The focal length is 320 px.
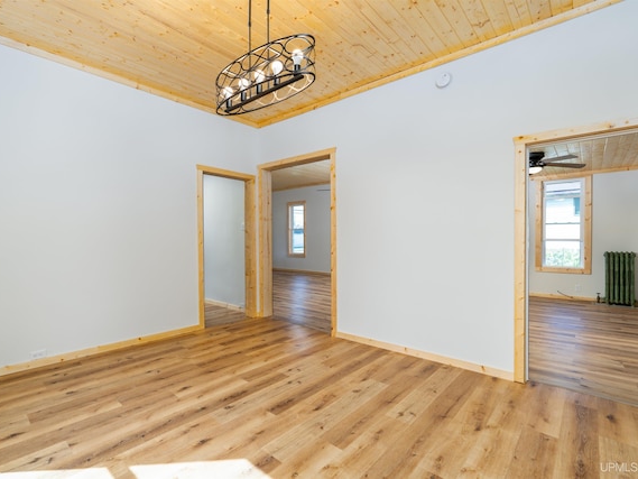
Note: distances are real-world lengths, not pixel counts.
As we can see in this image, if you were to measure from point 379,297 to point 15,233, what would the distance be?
365cm

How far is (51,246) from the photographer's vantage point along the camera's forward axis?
2.98m

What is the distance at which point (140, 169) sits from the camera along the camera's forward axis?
11.9 feet

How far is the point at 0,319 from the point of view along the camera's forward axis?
2.70 m

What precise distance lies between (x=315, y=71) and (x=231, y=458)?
3.50 m

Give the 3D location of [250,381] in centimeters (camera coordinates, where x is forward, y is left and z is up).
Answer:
(268, 59, -122)

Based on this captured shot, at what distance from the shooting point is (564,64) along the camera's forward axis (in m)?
2.61

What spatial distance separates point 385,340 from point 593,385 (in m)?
1.76

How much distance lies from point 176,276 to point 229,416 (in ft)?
7.50

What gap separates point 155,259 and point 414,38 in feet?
11.9

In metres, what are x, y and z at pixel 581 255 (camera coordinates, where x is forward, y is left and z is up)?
(6.37, -5.08, -0.31)

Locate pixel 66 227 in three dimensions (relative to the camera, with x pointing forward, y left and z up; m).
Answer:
(3.08, 2.55, 0.12)

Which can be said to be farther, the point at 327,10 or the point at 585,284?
the point at 585,284

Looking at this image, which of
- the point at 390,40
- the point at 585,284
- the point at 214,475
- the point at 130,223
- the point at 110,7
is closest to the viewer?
the point at 214,475

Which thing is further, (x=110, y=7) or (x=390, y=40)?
(x=390, y=40)

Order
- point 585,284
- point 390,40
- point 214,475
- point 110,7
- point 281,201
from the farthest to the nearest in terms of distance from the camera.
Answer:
point 281,201
point 585,284
point 390,40
point 110,7
point 214,475

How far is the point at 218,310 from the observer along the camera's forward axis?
5.26 m

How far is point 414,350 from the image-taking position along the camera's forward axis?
336cm

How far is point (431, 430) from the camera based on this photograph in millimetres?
2060

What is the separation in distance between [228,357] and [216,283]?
2641mm

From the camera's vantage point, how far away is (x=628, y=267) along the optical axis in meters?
5.72

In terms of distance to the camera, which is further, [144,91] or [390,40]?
[144,91]

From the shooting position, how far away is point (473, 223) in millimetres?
3024
